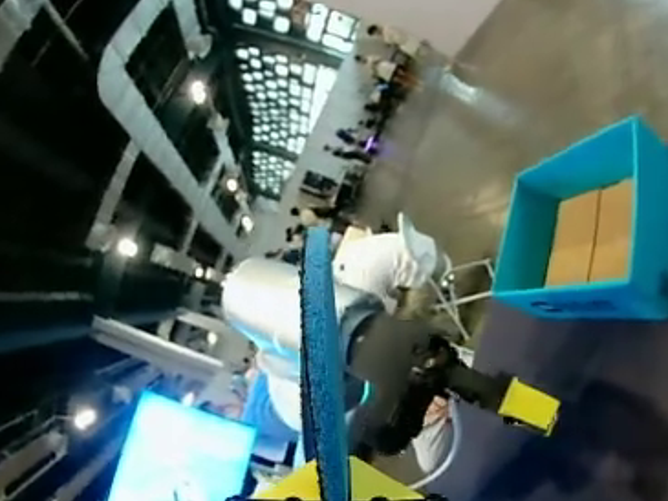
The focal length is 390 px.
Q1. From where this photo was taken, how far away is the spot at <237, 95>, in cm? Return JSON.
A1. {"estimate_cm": 831}

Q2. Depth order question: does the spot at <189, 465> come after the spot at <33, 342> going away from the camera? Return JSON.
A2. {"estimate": false}

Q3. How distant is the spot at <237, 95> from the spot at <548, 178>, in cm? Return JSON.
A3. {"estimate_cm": 875}

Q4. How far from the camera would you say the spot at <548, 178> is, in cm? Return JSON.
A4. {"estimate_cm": 75}

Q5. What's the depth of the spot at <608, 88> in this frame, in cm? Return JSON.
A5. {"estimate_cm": 178}

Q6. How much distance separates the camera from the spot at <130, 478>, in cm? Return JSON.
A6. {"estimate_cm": 145}

